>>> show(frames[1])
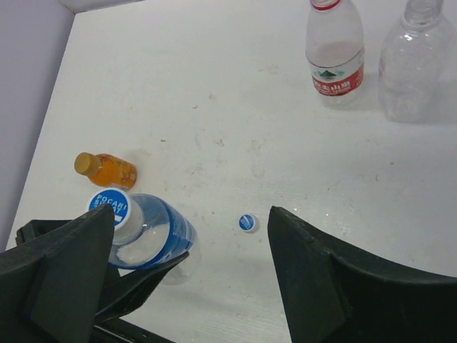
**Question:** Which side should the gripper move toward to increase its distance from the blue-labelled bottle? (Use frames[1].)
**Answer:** right

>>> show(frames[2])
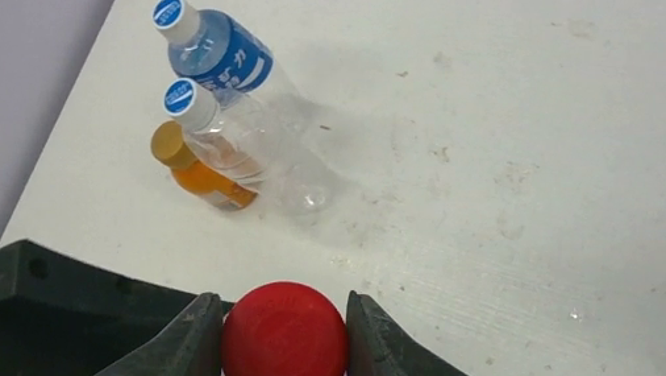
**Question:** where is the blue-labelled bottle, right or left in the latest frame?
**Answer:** left

